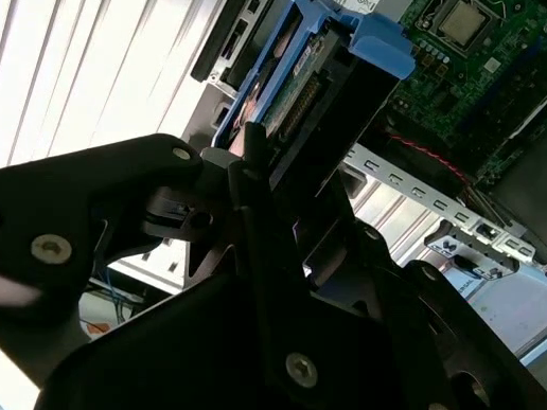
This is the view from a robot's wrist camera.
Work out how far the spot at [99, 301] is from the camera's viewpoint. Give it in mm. 1527 millimetres
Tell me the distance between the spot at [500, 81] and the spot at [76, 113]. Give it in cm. 45.3 centimetres
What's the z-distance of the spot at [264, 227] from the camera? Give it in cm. 9.6 centimetres
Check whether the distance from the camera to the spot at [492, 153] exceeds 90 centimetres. no
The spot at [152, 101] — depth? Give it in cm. 45.6 centimetres
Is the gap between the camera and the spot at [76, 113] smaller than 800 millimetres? yes
